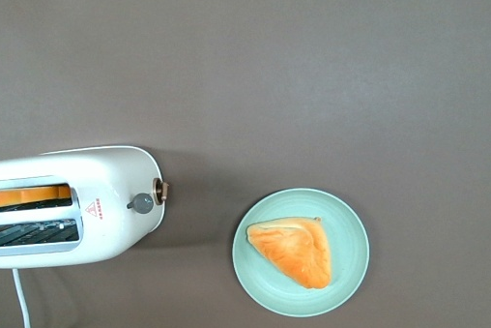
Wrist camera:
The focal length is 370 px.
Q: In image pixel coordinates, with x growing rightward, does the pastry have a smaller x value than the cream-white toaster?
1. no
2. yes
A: 1.
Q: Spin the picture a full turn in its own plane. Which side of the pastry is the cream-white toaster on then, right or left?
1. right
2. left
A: 2.
